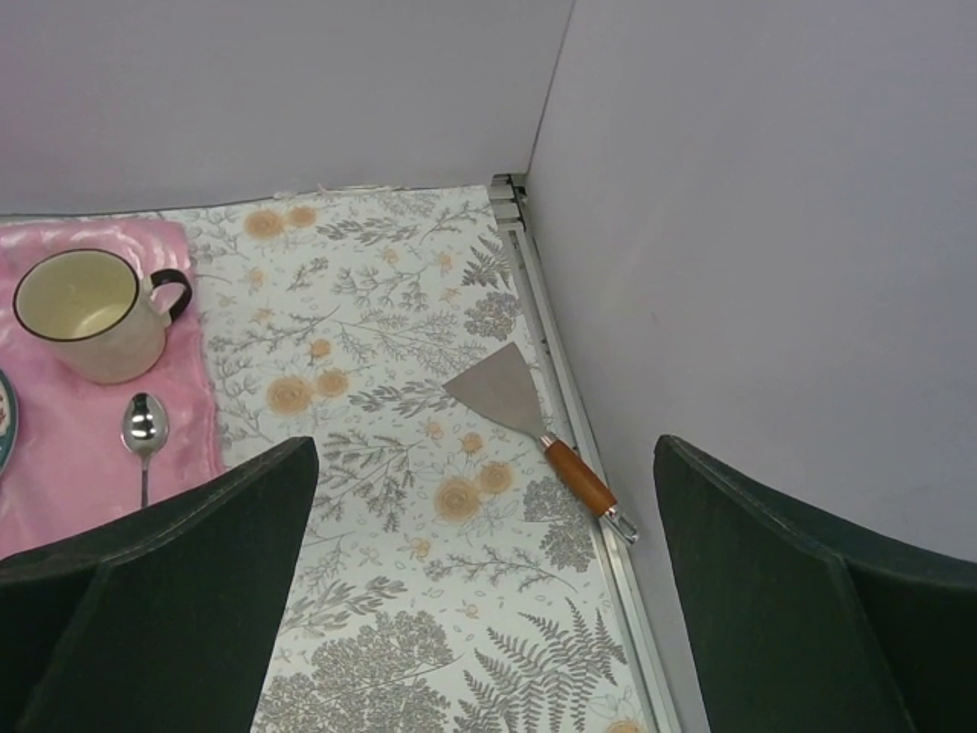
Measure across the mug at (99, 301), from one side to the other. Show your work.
Physical size ≈ 9.7 cm
Edges: (65, 364), (122, 259)
Apparent size = sqrt((122 - 65)^2 + (364 - 259)^2) = 119 px
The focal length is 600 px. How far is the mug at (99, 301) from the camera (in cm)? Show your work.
Distance = focal length * physical size / apparent size = 600 * 9.7 / 119 = 48.9 cm
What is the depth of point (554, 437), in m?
0.560
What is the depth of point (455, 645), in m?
0.482
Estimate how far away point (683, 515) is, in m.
0.125
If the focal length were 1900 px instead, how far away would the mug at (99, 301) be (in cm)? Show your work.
Distance = focal length * physical size / apparent size = 1900 * 9.7 / 119 = 154.9 cm
